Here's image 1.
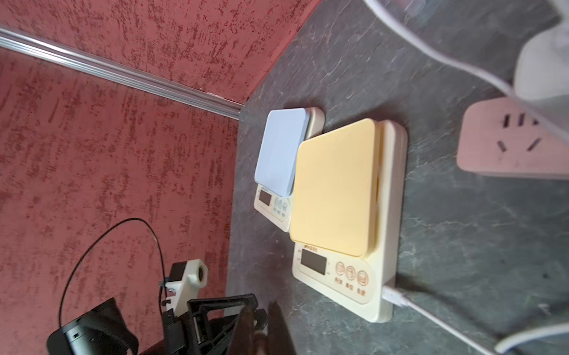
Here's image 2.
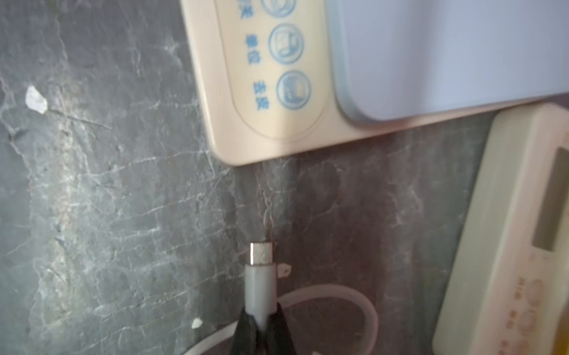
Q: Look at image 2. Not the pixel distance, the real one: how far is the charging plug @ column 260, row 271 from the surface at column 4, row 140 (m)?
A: 0.100 metres
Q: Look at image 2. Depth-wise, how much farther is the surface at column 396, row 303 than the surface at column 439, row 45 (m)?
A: 0.045 metres
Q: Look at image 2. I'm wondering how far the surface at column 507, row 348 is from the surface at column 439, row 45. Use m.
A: 0.144 metres
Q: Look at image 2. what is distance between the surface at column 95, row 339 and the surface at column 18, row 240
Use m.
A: 0.046 metres
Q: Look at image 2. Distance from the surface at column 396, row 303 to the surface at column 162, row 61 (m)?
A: 0.156 metres
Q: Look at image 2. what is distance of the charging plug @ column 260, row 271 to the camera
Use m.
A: 0.082 metres
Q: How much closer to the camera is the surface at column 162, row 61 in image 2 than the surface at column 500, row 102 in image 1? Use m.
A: 0.079 metres
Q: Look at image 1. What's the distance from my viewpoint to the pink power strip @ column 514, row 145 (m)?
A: 0.161 metres
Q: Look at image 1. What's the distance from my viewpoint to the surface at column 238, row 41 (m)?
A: 0.542 metres
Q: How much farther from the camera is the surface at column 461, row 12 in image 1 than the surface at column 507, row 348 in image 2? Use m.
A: 0.092 metres
